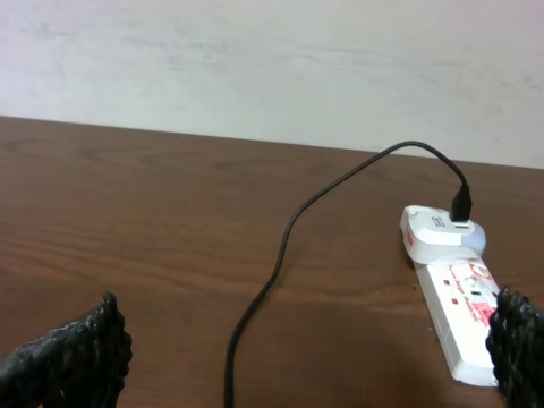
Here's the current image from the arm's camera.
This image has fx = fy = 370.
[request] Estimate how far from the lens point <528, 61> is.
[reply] 50.7 centimetres
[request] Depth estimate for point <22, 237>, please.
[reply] 39.1 centimetres
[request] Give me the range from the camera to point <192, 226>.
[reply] 41.2 centimetres
